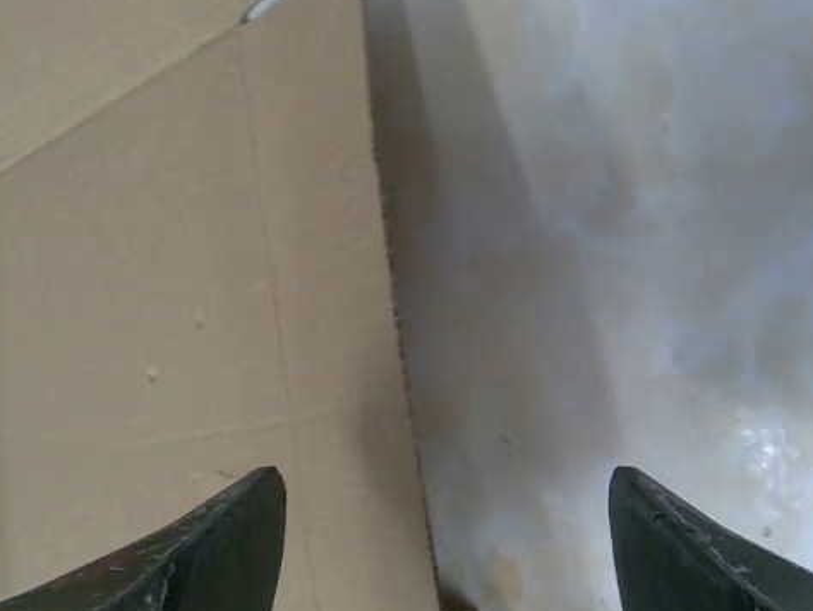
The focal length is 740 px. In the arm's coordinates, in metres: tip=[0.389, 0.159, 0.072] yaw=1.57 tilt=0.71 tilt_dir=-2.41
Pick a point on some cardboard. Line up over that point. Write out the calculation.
Cardboard: pixel (95, 332)
Going straight down, the gripper lands at: (550, 397)
Gap right in the picture: about -0.144 m
Gap up in the picture: about 0.002 m
Picture right, in the arm's axes = (cos(yaw), sin(yaw)) = (cos(1.57), sin(1.57)) = (0.001, 1.000)
Picture up, in the arm's axes = (-sin(yaw), cos(yaw)) = (-1.000, 0.001)
Move = gap right * picture right + gap up * picture up = -0.144 * (0.001, 1.000) + 0.002 * (-1.000, 0.001) = (-0.002, -0.144) m
Target = tip + move = (0.389, 0.159) + (-0.002, -0.144) = (0.387, 0.015) m
Length of the move = sqrt((-0.002)^2 + (-0.144)^2) = 0.144 m
Lined up to begin with (within 0.02 m)? 0.144 >= 0.02, so no
